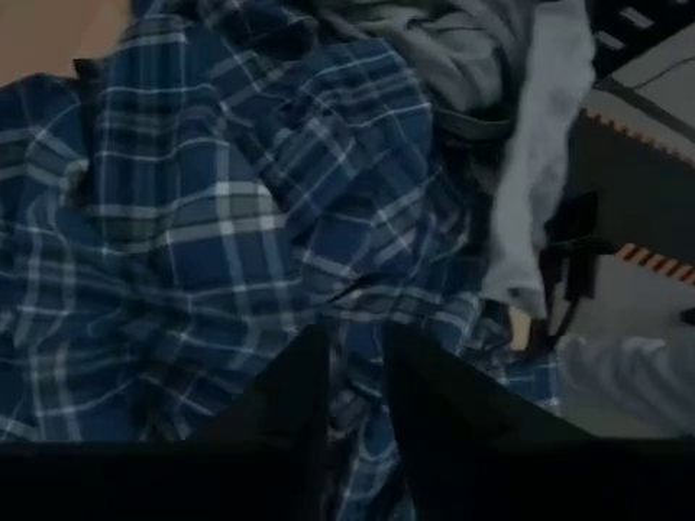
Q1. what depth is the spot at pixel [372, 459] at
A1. Roughly 10.0in

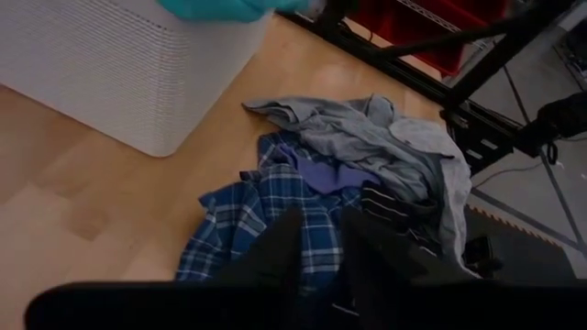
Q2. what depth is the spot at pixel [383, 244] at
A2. Roughly 2.9in

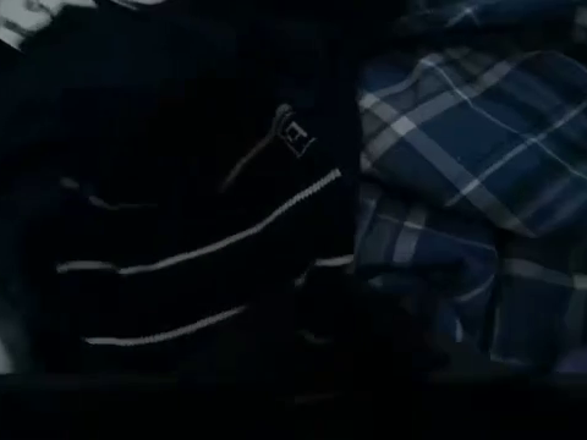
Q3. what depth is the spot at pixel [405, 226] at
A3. Roughly 4.9in

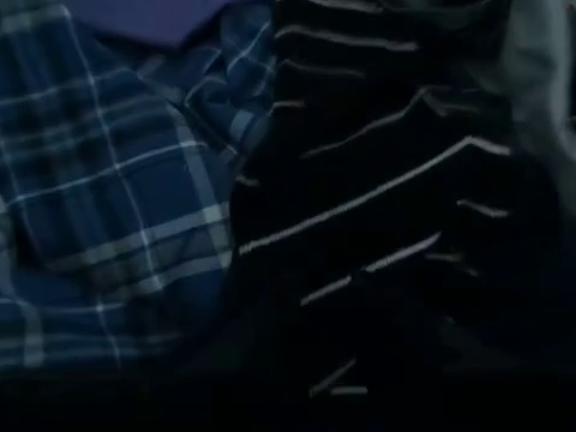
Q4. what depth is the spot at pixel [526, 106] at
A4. Roughly 6.9in

